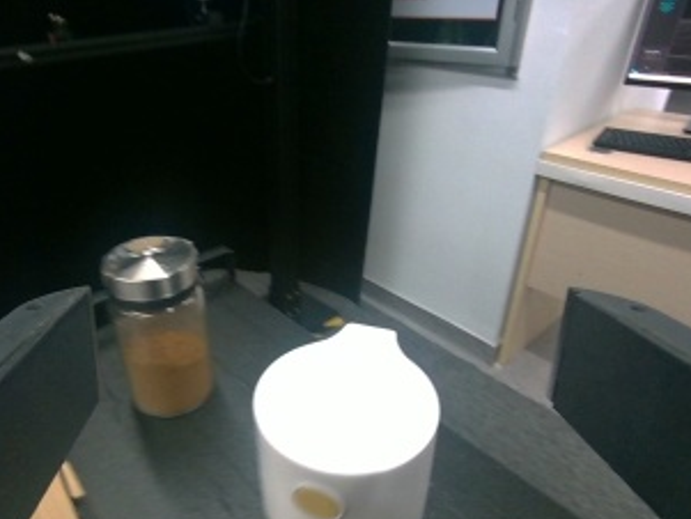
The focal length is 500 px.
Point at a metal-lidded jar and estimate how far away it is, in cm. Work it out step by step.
Position in the image: (150, 267)
Edges: (118, 333), (204, 319)
Size in the image = √((204 - 118)² + (333 - 319)²) = 87 px
Physical size ≈ 8.6 cm
Depth = focal length × physical size / size in the image = 500 × 8.6 / 87 = 49.4 cm
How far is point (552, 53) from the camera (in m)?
1.29
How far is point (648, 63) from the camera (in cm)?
144.3
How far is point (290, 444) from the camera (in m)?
0.31
